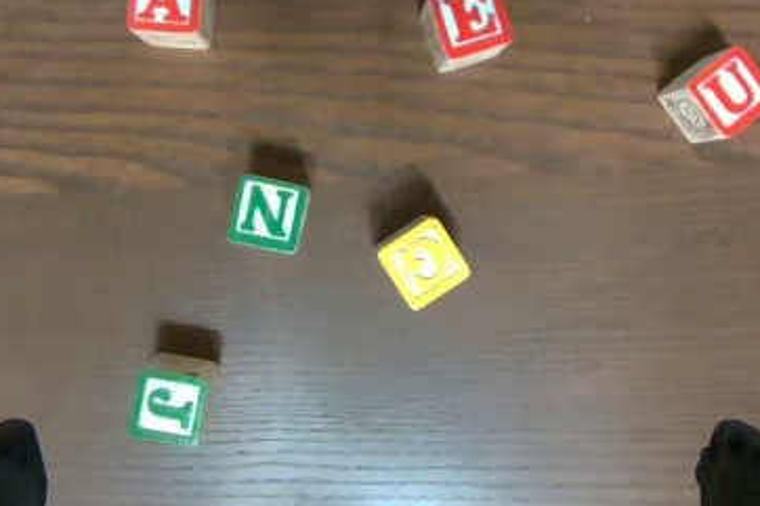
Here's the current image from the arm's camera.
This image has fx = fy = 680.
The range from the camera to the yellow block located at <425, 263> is 29 cm.
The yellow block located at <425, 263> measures 3 cm across.
